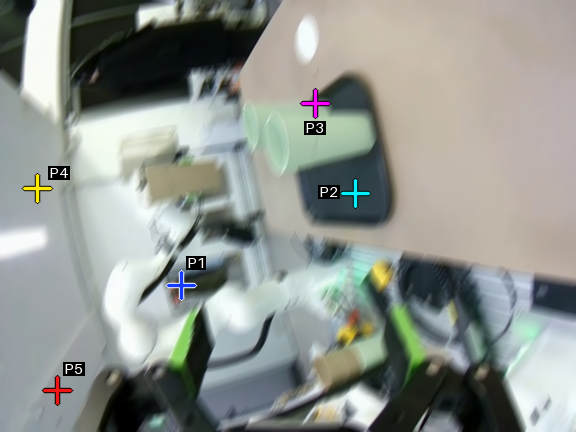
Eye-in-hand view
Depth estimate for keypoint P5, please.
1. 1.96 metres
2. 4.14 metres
1
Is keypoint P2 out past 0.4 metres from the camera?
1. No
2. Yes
2
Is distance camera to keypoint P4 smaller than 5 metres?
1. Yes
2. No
1
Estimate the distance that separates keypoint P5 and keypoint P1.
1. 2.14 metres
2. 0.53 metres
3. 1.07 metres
1
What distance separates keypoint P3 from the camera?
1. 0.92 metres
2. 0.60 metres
2
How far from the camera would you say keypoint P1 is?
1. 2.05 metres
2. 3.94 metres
2
